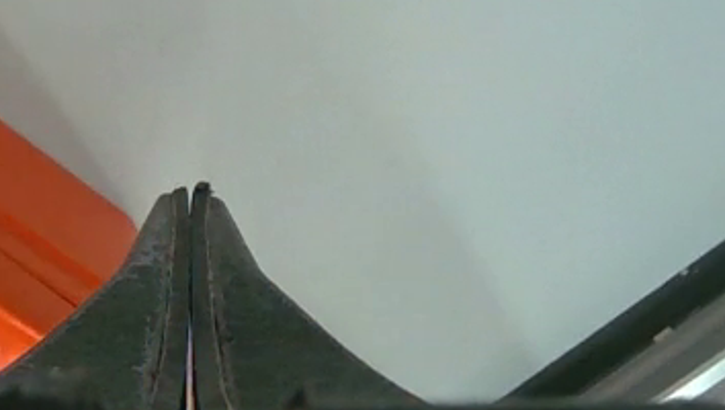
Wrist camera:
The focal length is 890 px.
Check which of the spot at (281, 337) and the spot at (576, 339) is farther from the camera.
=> the spot at (576, 339)
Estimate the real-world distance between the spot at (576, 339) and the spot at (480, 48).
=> 116 mm
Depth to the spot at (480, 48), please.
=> 262 mm
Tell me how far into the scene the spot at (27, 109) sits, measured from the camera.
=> 226 mm
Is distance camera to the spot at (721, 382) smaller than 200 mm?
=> no
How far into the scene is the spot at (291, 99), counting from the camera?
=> 250 mm
